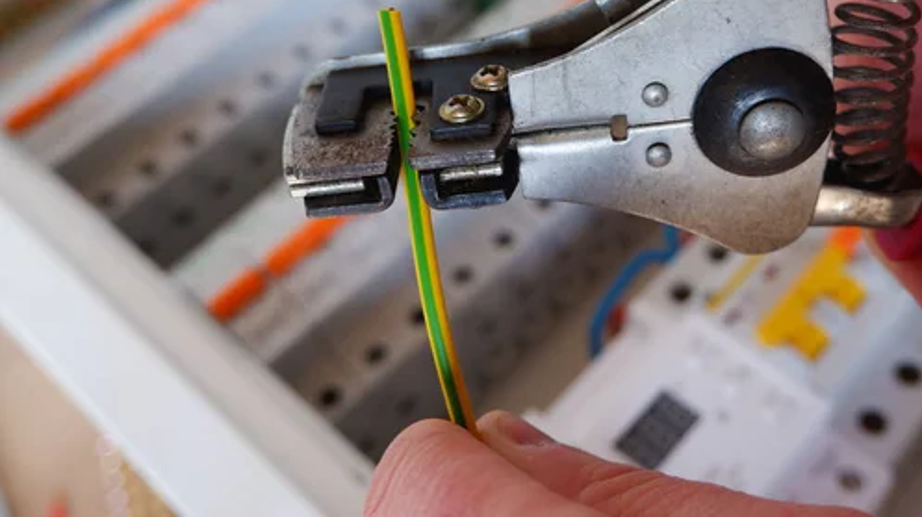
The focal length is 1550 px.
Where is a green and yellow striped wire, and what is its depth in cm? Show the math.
Pixel: (423, 221)
Edges: (386, 10), (461, 425)
Size in the image = sqrt((461 - 386)**2 + (425 - 10)**2) = 422 px
True size ~ 7.2 cm
Distance from the camera = focal length * true size / size in the image = 1550 * 7.2 / 422 = 26.4 cm
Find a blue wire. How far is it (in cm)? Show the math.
Pixel: (626, 284)
Edges: (589, 351), (674, 228)
Size in the image = sqrt((674 - 589)**2 + (351 - 228)**2) = 150 px
True size ~ 3.8 cm
Distance from the camera = focal length * true size / size in the image = 1550 * 3.8 / 150 = 39.3 cm
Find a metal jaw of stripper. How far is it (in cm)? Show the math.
Pixel: (652, 91)
Edges: (284, 163), (913, 36)
Size in the image = sqrt((913 - 284)**2 + (163 - 36)**2) = 642 px
True size ~ 10.8 cm
Distance from the camera = focal length * true size / size in the image = 1550 * 10.8 / 642 = 26.1 cm
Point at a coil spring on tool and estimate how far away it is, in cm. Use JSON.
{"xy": [876, 75], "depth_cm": 27.4}
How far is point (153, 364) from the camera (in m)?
0.323
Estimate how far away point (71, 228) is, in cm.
35.0
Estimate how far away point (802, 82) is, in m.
0.260
